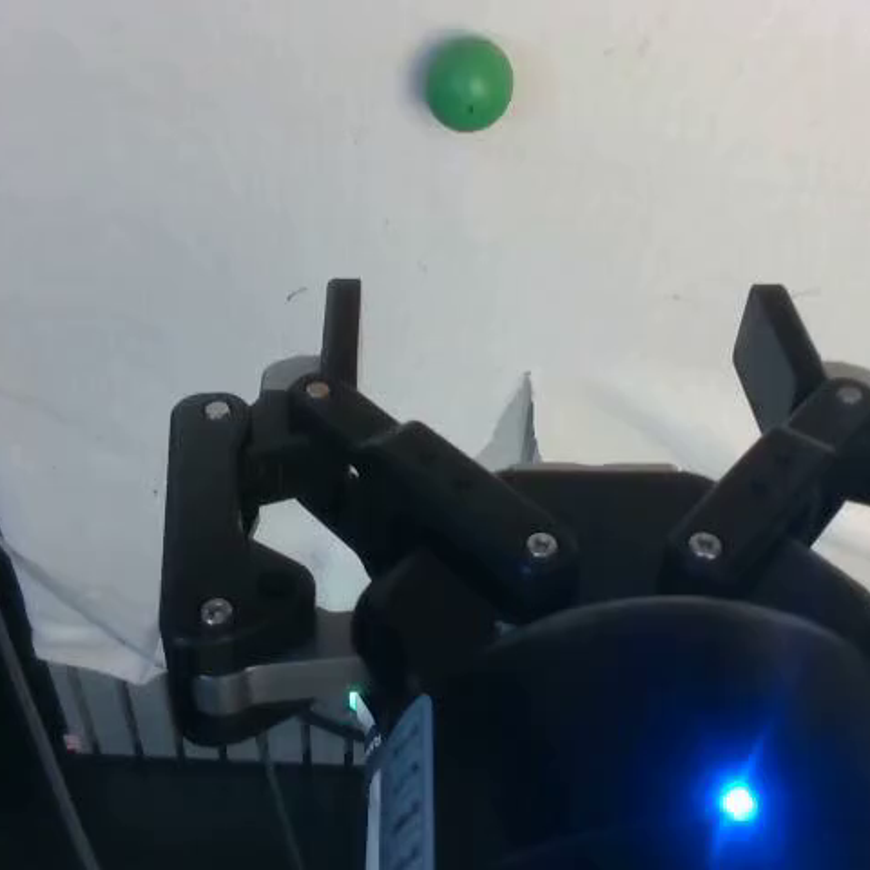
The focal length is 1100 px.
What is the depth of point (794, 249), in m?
0.620
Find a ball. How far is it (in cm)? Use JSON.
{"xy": [470, 82], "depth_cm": 51.6}
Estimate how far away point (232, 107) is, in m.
0.570
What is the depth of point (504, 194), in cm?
60.1
